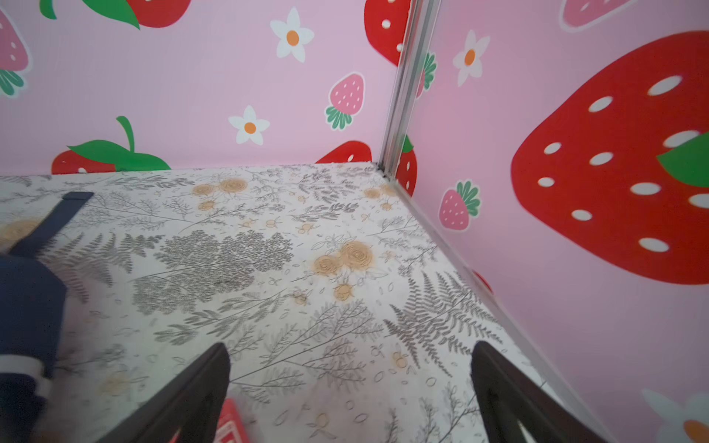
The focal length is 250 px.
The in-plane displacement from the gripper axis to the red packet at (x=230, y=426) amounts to 78 mm to the left and 104 mm down.
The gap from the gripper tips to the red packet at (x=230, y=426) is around 133 mm.
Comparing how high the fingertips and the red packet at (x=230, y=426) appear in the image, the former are higher.
